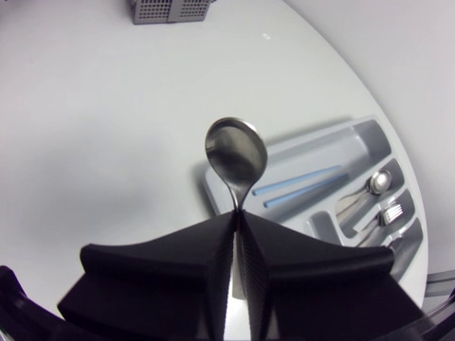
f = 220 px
Measured across, the spoon at (234, 155) comes to 0.027 m.
The range from the camera to the grey drawer organizer at (369, 142) is 0.382 m.
